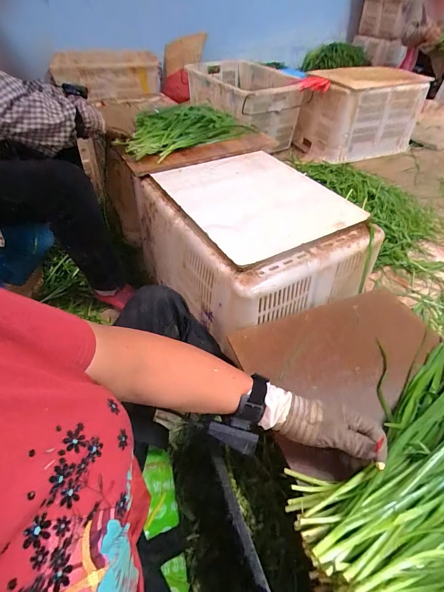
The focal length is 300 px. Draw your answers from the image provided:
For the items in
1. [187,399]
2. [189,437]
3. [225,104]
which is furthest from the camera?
[225,104]

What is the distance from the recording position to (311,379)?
20.38 inches

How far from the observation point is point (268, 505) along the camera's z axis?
1.664 ft

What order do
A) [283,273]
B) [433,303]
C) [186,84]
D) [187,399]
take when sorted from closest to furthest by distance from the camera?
[187,399], [283,273], [433,303], [186,84]

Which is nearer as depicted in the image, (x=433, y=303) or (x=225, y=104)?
(x=433, y=303)

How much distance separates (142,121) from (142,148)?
0.627 ft

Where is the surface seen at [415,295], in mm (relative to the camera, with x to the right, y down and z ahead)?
(655, -1, 1029)

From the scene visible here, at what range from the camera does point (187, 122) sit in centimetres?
99.4

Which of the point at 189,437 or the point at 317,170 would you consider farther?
the point at 317,170

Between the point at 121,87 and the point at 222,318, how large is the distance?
2.033 meters

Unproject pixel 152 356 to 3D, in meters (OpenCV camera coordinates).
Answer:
(-0.081, 0.071, 0.354)

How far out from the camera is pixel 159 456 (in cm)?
49.0

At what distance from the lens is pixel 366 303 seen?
0.628 metres

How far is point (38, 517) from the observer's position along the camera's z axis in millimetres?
189

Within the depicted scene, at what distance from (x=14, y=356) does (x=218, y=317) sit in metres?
0.469

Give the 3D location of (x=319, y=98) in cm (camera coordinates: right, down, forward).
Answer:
(56.0, -113.6, 174.6)

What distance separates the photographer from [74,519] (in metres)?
0.206

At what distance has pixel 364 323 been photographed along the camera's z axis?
1.969ft

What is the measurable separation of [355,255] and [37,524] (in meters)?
0.652

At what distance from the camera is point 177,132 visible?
0.934 m

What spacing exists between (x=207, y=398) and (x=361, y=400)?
0.276 metres

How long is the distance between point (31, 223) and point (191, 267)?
505mm

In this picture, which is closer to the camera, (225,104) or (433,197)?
(433,197)
